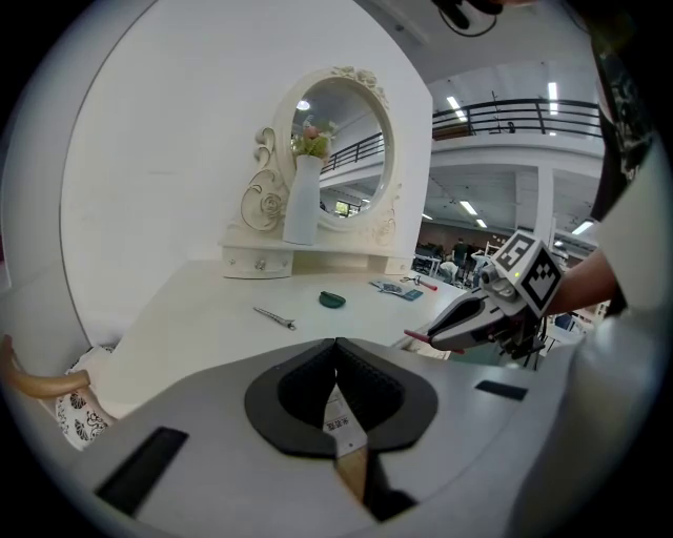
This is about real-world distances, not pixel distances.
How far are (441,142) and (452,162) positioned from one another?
44.6 centimetres

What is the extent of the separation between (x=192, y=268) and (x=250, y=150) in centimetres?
37.2

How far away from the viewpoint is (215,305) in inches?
8.97

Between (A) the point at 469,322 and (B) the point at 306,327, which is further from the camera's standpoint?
(B) the point at 306,327

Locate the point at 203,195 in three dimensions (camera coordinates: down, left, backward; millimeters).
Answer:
(-199, 371, -351)

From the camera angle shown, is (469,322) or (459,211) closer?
(469,322)

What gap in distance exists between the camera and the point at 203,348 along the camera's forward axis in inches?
5.61

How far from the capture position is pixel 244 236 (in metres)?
0.410

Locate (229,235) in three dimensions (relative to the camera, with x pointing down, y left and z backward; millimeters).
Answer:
(-85, 293, -393)

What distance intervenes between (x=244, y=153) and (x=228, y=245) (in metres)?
0.293

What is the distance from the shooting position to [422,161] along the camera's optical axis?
0.765 meters

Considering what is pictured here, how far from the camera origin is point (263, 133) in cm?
35.0

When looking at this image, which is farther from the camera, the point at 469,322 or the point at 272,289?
the point at 272,289

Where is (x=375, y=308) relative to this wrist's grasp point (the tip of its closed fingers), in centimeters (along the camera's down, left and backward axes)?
(3.9, -8.1, -22.1)

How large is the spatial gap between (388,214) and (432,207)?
4.900m

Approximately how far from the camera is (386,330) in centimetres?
25.8

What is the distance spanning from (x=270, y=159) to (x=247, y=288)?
1.195ft

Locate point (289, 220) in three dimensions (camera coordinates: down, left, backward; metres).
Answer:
(-0.122, 0.119, -0.402)

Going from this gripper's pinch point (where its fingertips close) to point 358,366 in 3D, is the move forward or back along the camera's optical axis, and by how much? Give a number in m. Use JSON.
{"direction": "back", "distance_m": 0.030}

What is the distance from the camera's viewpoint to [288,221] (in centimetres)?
40.3

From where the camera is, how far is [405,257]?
0.657 meters

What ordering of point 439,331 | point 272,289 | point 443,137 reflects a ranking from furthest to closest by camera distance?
point 443,137, point 272,289, point 439,331

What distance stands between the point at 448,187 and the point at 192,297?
491.6 cm

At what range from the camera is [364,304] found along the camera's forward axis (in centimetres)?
34.2

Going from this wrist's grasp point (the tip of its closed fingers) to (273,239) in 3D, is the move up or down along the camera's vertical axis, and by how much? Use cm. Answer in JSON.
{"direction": "up", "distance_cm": 13.3}

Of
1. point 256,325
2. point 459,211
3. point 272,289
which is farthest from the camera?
point 459,211

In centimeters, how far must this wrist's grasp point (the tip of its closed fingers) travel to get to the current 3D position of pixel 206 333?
18.8
